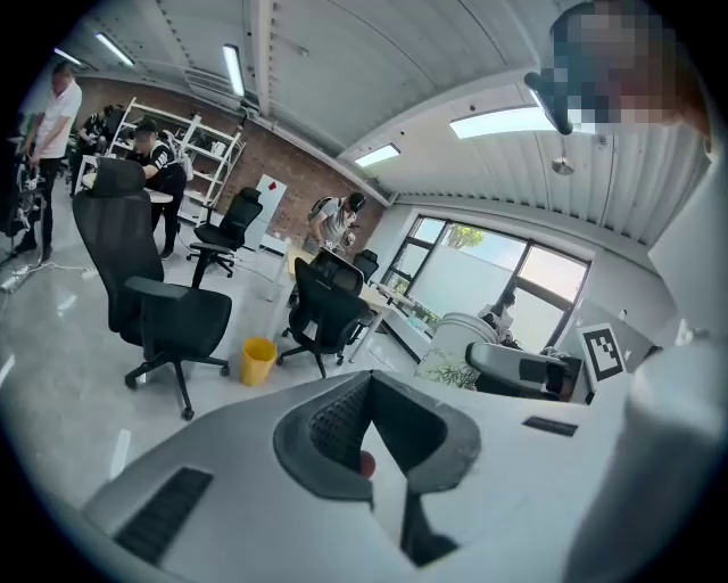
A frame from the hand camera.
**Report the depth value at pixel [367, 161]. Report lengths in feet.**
8.8 feet.

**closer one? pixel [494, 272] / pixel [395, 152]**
Pixel [395, 152].

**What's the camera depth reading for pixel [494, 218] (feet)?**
7.5 feet.

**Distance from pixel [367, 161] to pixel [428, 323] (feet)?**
10.5 feet.

